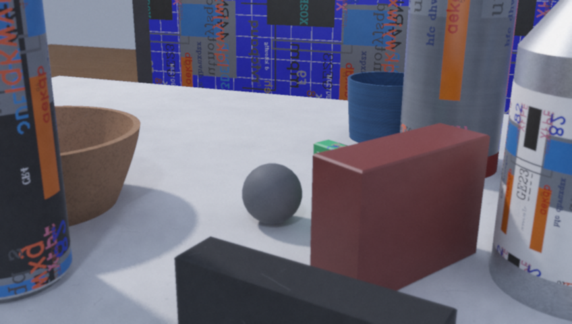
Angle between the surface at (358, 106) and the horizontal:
87°
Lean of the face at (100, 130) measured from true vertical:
19°
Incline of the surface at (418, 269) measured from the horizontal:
90°
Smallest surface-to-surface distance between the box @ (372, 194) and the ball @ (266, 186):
0.047 metres
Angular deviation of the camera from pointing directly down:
72°
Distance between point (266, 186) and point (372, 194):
0.087 metres
